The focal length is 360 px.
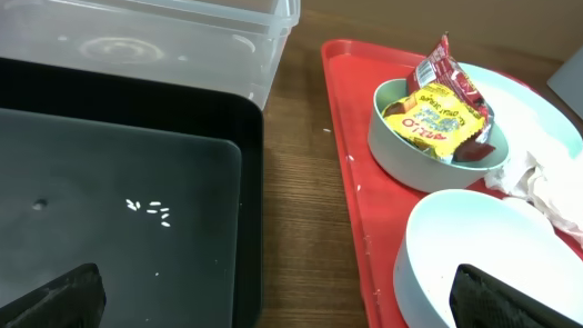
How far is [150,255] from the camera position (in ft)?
0.69

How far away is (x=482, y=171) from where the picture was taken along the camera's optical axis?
0.923 ft

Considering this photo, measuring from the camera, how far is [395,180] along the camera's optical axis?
31.0cm

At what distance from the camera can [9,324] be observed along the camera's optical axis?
6.3 centimetres

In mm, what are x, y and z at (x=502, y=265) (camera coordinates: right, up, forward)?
(144, -69, 250)

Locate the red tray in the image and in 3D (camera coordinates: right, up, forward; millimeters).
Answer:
(357, 205), at (50, -32, 280)

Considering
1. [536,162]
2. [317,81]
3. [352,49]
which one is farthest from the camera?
[352,49]

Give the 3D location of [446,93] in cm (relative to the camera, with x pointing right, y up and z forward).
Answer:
(12.5, 5.7, 29.2)

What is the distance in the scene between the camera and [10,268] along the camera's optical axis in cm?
18.7

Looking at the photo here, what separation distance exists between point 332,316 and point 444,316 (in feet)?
0.21

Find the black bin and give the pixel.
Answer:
[91, 210]

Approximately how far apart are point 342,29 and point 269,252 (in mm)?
385

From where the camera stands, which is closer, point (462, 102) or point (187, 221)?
point (187, 221)

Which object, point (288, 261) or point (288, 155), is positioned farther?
point (288, 155)

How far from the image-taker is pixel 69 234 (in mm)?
207

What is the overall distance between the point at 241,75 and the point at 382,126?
12.5 centimetres

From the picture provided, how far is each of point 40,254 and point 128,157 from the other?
3.34 inches

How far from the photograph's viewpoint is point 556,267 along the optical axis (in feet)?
0.76

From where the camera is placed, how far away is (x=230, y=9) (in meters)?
0.25
